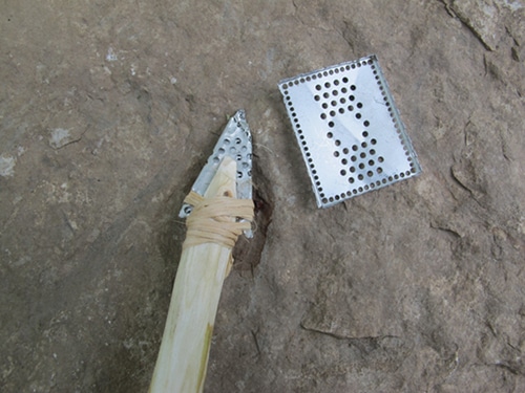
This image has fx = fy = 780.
Prompt: Longest side of the arrowhead-shaped metal point — how long?
Response: around 2.9 inches

Prompt: Does the perforated metal plate stretch wider than 4.1 inches?
Response: no

Prompt: Tell me how far into the scene the perforated metal plate sits, measured from the camera.
Response: around 18.8 inches

